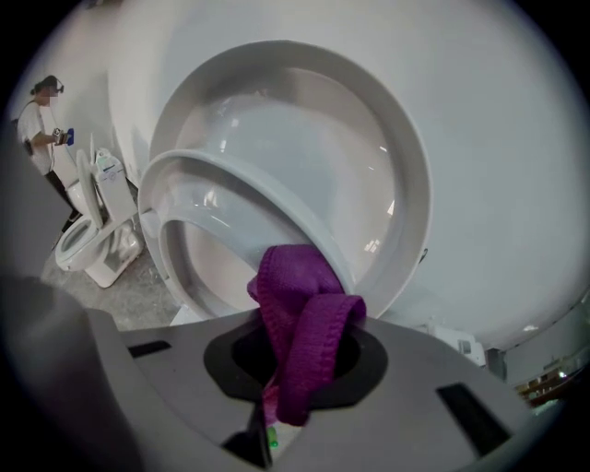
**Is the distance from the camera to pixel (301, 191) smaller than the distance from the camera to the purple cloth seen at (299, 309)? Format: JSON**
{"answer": false}

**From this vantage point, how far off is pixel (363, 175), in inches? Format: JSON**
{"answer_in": 5.4}

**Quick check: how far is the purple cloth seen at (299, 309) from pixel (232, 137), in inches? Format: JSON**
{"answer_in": 7.6}

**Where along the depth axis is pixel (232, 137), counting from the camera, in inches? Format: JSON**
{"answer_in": 5.4}

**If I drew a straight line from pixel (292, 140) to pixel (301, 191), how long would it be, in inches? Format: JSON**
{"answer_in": 2.3}

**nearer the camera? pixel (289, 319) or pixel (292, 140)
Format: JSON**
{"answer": "pixel (289, 319)"}

